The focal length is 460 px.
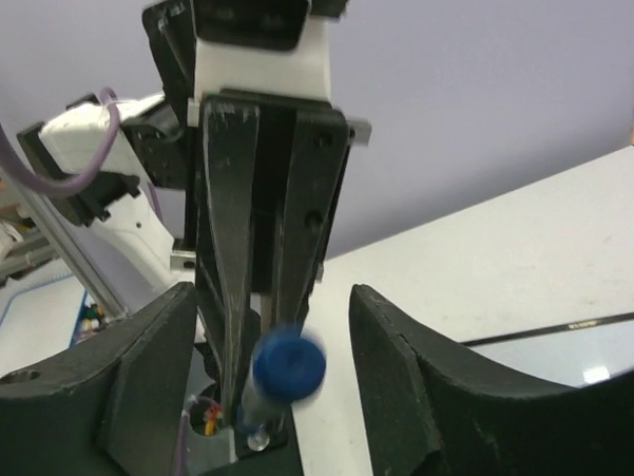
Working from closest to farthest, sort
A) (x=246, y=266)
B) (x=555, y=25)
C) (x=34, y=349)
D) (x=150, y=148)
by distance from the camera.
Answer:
(x=246, y=266), (x=150, y=148), (x=555, y=25), (x=34, y=349)

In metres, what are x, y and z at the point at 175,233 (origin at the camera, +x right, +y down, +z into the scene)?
(-0.257, -0.008, 0.813)

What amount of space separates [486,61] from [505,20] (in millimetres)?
64

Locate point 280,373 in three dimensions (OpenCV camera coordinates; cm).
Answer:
(-0.5, 1.8, 6.2)

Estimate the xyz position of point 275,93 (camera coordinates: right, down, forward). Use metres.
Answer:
(-0.018, -0.062, 0.195)

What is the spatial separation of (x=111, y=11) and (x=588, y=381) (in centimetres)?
68.5

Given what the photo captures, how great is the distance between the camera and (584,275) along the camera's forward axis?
2.141 feet

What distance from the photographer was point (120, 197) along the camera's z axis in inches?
20.25

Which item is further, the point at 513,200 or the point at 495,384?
the point at 513,200

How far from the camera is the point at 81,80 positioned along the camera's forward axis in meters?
0.636

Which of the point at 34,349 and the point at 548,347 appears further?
the point at 34,349

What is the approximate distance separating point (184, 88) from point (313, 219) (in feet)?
0.451

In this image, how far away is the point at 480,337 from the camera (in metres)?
0.623

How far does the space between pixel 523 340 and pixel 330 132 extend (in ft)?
0.928

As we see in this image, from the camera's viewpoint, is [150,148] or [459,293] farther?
[459,293]

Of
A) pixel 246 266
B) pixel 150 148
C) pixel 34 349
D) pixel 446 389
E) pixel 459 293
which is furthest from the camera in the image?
pixel 34 349

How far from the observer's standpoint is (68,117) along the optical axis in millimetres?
426

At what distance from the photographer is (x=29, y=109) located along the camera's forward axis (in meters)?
0.641

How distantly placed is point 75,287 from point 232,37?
943mm

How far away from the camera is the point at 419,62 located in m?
0.748

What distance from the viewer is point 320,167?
18.7 centimetres

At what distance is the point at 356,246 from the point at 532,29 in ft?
1.537

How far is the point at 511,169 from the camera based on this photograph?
88.7 cm
